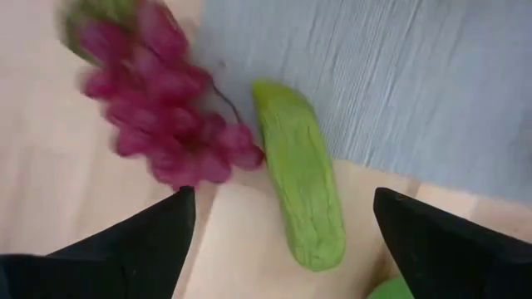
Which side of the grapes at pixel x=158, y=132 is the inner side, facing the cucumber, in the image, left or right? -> right
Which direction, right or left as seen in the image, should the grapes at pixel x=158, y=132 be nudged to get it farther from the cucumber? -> left
